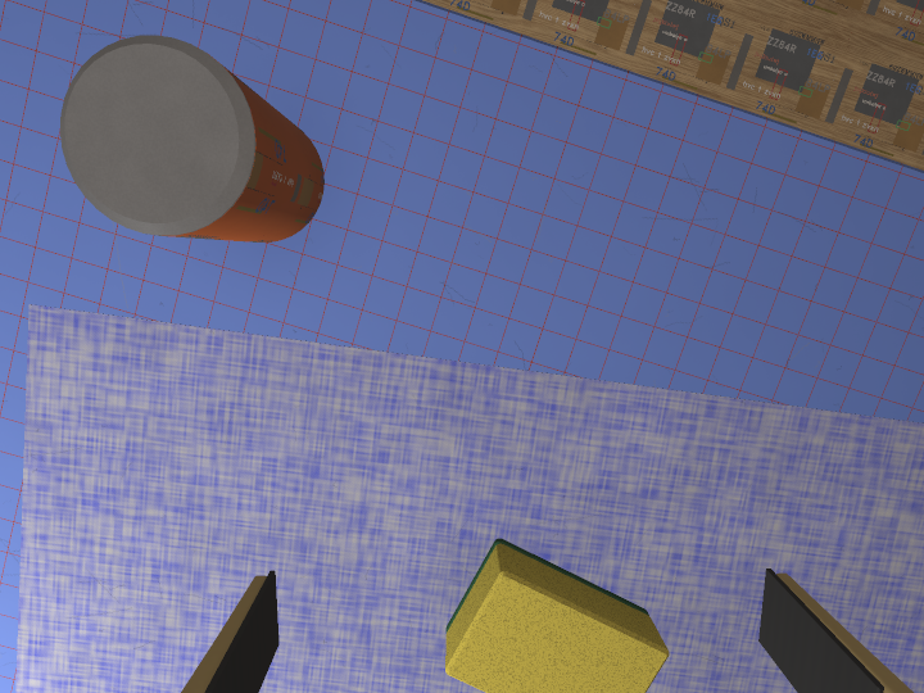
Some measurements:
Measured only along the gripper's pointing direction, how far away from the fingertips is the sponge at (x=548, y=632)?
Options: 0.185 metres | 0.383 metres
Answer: 0.185 metres
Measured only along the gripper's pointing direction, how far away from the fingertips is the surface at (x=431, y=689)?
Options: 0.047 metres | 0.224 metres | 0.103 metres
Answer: 0.224 metres
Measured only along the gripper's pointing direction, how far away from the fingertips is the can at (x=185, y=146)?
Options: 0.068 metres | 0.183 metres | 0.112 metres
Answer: 0.112 metres
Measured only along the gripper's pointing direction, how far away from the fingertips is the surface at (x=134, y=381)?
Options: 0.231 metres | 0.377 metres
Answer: 0.231 metres
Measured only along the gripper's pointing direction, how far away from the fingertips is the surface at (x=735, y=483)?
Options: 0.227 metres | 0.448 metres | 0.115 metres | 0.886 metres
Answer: 0.227 metres
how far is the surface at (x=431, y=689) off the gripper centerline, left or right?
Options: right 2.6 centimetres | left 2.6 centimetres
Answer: left 2.6 centimetres
